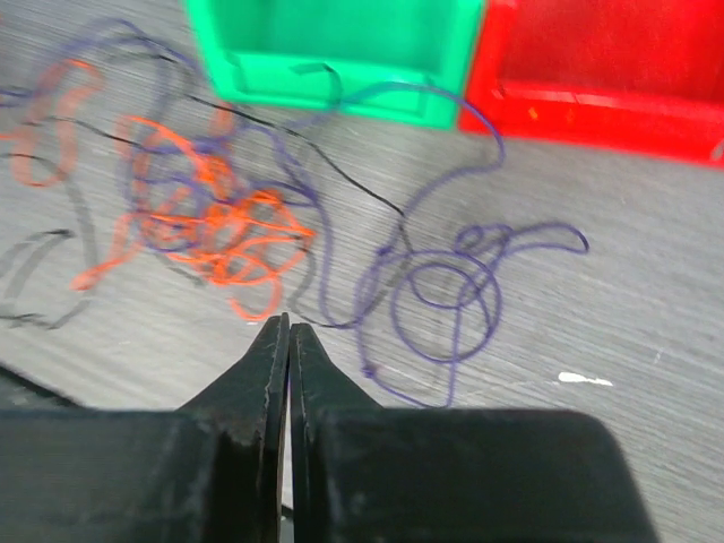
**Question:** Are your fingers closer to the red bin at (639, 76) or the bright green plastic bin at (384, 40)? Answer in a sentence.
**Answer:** Of the red bin at (639, 76) and the bright green plastic bin at (384, 40), the manipulator's fingertips sit nearer to the bright green plastic bin.

